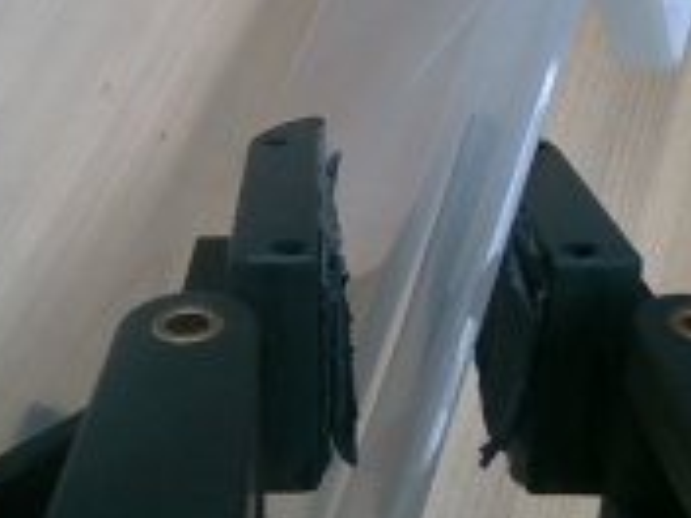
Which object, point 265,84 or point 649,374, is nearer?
point 649,374

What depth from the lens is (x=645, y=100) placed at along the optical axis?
20.7 centimetres

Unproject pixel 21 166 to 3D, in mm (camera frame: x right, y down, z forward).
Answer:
(-64, -18, 166)

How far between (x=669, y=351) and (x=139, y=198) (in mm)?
121

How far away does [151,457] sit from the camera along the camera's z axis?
0.061m

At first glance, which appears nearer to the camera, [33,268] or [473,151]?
[473,151]

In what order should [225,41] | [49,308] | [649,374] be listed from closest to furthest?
[649,374], [49,308], [225,41]

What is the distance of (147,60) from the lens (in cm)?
17.7

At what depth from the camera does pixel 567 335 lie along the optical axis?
83mm

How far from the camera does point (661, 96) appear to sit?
0.685 feet

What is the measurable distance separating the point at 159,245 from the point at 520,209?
96 mm

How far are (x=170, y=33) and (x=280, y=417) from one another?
0.392 ft

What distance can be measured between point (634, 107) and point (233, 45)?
0.098 meters

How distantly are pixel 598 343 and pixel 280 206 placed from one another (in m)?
0.035

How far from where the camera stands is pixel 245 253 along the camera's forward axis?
0.267 feet

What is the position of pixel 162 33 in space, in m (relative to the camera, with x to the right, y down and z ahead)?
(-0.039, -0.048, 0.180)

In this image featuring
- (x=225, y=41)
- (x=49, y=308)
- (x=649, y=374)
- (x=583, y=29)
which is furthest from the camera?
(x=583, y=29)

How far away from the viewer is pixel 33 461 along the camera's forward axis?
0.073 m

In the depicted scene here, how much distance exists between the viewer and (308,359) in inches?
3.25

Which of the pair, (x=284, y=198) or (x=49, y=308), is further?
(x=49, y=308)

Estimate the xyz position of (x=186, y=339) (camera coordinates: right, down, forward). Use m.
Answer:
(-0.014, 0.007, 0.074)

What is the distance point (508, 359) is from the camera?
3.49 inches

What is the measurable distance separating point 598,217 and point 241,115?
0.106m
